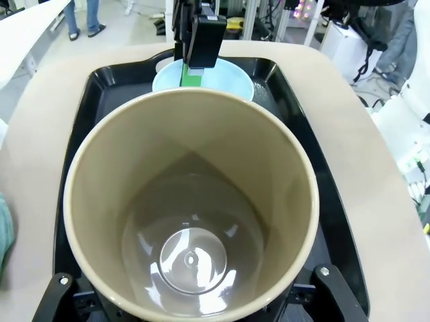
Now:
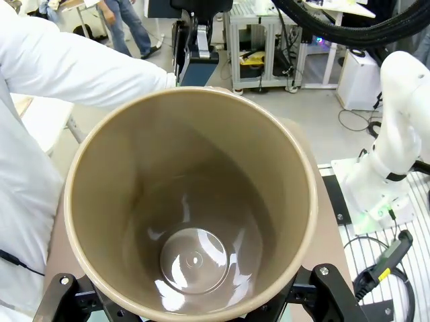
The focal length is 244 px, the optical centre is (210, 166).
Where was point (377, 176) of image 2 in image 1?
[413, 116]
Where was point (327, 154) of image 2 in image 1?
hidden
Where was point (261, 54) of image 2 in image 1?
[239, 20]
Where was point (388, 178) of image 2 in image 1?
[424, 119]
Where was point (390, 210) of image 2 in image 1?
[418, 162]
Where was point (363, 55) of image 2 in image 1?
[347, 28]
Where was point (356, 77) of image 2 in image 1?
[339, 48]
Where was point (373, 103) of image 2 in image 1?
[354, 76]
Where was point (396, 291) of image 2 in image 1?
out of view
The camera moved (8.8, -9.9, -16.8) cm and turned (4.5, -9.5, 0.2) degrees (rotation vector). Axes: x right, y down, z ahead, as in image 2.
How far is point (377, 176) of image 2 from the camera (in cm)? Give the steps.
Same point in image 1: (413, 116)
Lens distortion: too large to triangulate
Depth by eye ≈ 47.3 cm
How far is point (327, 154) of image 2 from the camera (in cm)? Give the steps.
Same point in image 1: hidden, so can't triangulate
Depth by eye ≈ 163.2 cm
